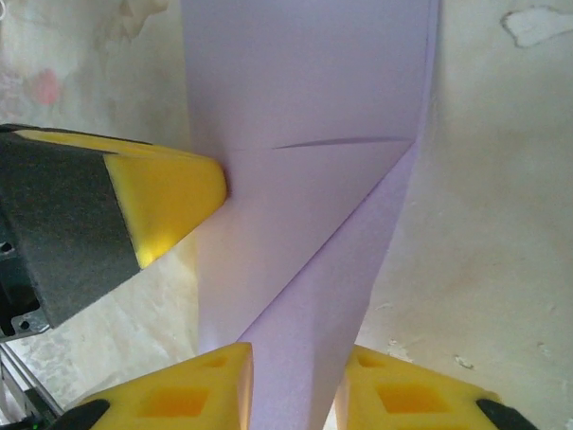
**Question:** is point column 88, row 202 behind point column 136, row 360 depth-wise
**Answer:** No.

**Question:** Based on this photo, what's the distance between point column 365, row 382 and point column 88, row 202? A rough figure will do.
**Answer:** About 9 cm.

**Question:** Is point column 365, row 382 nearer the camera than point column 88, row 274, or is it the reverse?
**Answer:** Point column 365, row 382.

